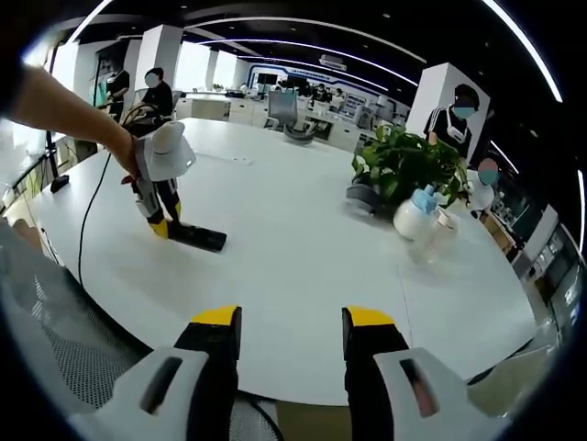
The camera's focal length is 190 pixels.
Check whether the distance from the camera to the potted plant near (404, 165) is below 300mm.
no
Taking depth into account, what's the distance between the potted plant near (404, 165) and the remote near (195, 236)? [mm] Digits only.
526
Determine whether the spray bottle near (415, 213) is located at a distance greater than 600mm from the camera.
no
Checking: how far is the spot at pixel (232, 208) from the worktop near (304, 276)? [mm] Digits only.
221
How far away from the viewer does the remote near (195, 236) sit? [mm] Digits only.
318
